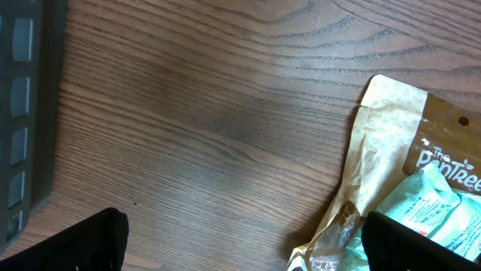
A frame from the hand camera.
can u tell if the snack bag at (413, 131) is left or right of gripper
right
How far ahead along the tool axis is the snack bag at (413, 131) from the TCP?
10.1cm
